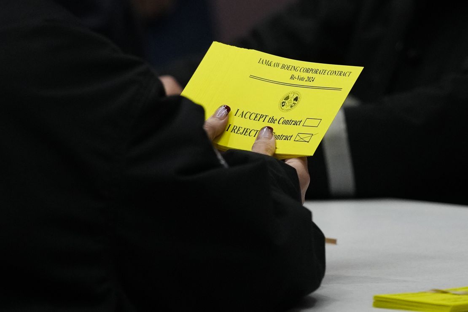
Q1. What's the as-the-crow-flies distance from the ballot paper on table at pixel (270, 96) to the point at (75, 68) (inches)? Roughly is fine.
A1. Best guess: 8 in.

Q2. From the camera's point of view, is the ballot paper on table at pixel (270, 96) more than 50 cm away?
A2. Yep

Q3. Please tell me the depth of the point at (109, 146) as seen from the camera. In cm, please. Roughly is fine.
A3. Approximately 72 cm.

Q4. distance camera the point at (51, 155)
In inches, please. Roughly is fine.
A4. Roughly 28 in.

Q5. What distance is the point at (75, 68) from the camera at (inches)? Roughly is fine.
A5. Around 29 in.

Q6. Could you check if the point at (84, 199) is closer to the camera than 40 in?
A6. Yep

